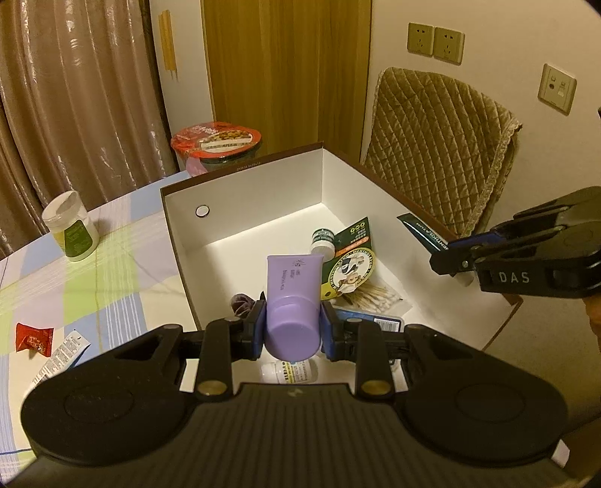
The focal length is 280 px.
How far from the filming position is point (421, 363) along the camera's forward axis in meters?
0.069

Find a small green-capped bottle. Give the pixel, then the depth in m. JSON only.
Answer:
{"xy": [322, 240], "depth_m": 0.352}

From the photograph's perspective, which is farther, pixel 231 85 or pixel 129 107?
pixel 129 107

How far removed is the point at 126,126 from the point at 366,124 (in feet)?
3.609

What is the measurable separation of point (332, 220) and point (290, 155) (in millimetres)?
124

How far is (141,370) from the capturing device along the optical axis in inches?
2.39

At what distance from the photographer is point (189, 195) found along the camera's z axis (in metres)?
0.342

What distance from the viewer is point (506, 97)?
0.433 metres

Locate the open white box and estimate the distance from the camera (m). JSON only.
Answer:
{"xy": [244, 225], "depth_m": 0.420}

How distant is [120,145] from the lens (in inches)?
44.90

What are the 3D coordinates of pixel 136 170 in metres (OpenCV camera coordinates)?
(-0.831, -0.364, 1.270)

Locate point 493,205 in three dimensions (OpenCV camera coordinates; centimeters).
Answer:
(50.5, -8.9, 58.0)

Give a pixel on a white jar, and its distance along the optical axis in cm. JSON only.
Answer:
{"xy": [71, 225], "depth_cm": 34.9}

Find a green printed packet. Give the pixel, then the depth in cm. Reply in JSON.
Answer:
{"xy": [351, 263], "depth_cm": 33.1}

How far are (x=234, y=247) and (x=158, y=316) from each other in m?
0.148

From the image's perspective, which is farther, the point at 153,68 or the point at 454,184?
the point at 153,68

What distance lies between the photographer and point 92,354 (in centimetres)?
27.0

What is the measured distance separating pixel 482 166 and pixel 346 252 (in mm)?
430

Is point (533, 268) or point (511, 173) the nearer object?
point (533, 268)

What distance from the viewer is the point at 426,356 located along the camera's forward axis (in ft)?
0.231

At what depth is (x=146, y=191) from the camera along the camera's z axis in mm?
524

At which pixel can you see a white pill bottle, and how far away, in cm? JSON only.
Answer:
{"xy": [291, 371], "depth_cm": 25.3}

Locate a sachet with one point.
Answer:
(62, 358)
